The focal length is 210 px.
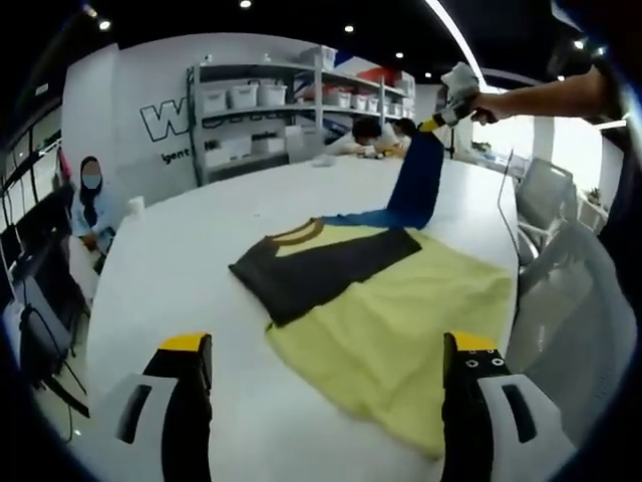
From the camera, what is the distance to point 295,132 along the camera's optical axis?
7.764 ft

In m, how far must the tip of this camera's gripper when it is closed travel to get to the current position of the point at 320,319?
0.132

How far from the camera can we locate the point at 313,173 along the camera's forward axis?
0.956 m

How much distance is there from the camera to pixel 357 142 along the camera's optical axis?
1606 millimetres

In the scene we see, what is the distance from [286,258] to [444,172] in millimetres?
1116

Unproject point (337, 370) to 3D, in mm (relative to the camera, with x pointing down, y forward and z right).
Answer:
(132, 189, 13)

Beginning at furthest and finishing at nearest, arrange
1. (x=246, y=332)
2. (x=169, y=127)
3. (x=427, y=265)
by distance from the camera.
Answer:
(x=169, y=127), (x=427, y=265), (x=246, y=332)

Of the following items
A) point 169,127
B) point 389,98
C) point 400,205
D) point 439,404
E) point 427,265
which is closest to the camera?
point 439,404

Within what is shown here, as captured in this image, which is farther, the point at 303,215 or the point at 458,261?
the point at 303,215

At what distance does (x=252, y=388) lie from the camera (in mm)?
169

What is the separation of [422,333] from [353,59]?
4.754 meters

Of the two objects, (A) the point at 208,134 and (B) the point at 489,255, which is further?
(A) the point at 208,134

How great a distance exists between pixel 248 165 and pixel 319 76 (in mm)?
1489

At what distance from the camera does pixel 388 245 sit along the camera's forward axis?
0.386 meters

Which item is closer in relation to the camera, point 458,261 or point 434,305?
point 434,305

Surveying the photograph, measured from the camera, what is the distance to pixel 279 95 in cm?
197.3

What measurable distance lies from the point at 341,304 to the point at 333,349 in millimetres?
69

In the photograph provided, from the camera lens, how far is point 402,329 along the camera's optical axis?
0.226 meters

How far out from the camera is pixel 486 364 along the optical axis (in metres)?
0.061

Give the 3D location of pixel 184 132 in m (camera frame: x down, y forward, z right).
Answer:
(-1.273, 1.857, -1.652)

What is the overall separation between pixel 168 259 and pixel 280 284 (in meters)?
0.287

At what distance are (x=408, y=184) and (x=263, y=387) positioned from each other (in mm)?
480

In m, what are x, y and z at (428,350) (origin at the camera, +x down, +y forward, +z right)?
(0.123, 0.196, 0.116)

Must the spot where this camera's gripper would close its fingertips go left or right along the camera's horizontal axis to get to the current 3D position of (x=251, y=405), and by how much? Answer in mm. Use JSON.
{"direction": "left", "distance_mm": 69}

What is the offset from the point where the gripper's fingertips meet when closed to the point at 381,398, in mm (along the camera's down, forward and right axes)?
(97, 31, 56)

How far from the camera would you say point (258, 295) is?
0.274 metres

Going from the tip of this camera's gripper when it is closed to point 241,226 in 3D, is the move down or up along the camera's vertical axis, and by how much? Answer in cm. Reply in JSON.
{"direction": "up", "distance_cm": 8.5}
